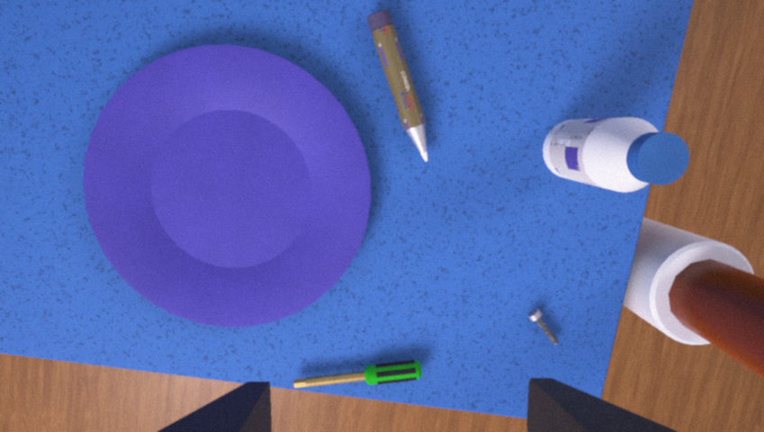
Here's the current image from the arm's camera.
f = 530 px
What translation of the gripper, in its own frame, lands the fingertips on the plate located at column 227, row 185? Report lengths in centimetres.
11.9 cm left, 2.4 cm up, 30.2 cm forward
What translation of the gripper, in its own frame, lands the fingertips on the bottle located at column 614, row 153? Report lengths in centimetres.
14.4 cm right, 5.5 cm up, 19.4 cm forward
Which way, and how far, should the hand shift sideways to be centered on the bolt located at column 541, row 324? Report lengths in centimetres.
14.1 cm right
